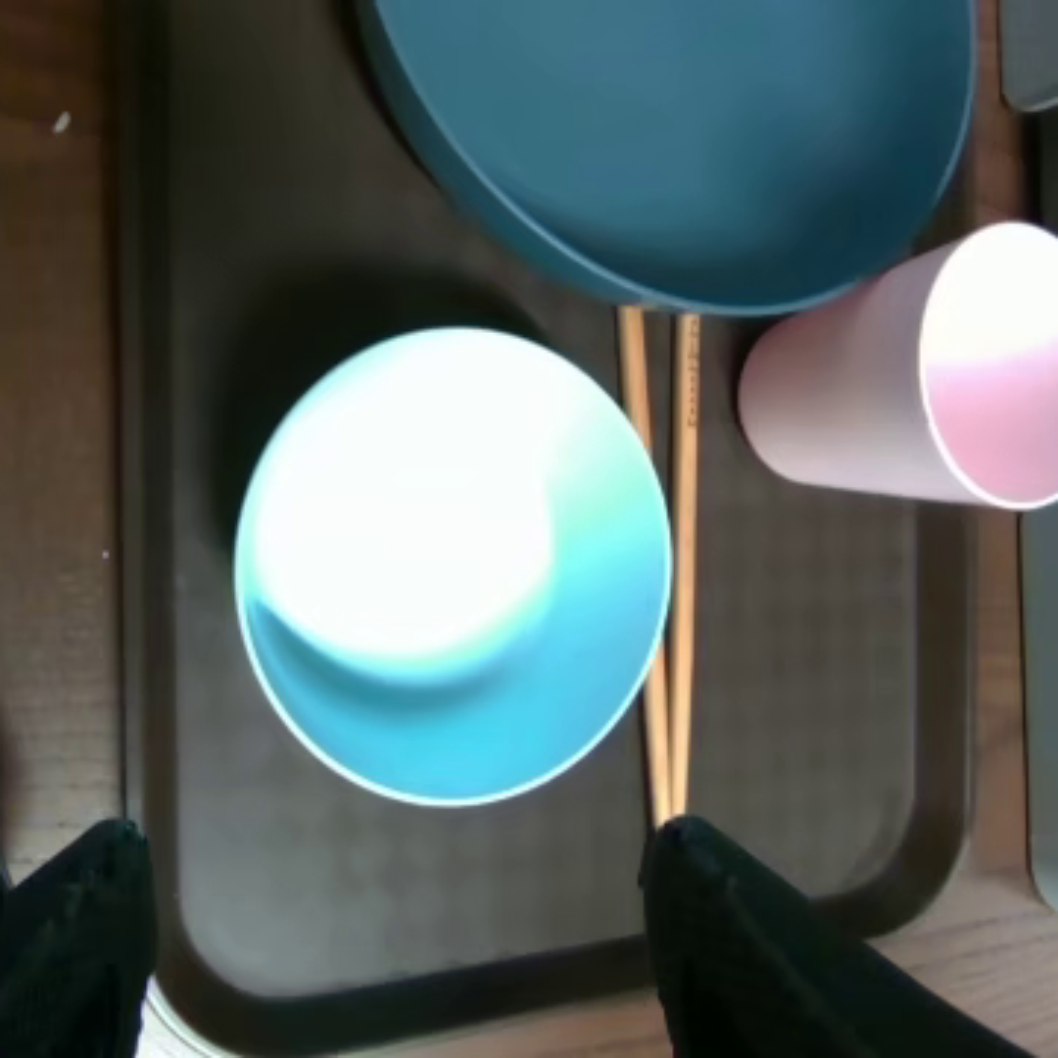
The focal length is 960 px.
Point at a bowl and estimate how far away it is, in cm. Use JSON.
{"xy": [454, 542], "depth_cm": 28.7}
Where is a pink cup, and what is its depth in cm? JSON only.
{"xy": [897, 386], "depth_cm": 24.9}
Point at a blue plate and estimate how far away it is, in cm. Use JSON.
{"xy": [695, 148], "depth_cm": 30.9}
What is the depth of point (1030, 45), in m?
0.359
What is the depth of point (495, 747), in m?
0.261
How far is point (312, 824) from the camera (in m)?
0.276
